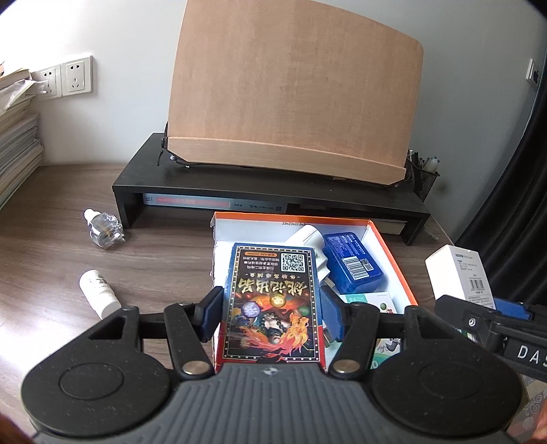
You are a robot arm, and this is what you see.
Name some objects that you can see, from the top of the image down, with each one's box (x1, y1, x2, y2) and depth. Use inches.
1. black monitor stand: [112, 133, 430, 245]; 12.6 in
2. black mesh pen holder: [404, 156, 440, 202]; 19.3 in
3. clear plastic bottle: [84, 209, 124, 248]; 11.6 in
4. white bottle: [285, 224, 330, 283]; 11.9 in
5. blue box: [323, 232, 384, 294]; 11.9 in
6. white bottle: [79, 269, 121, 319]; 8.5 in

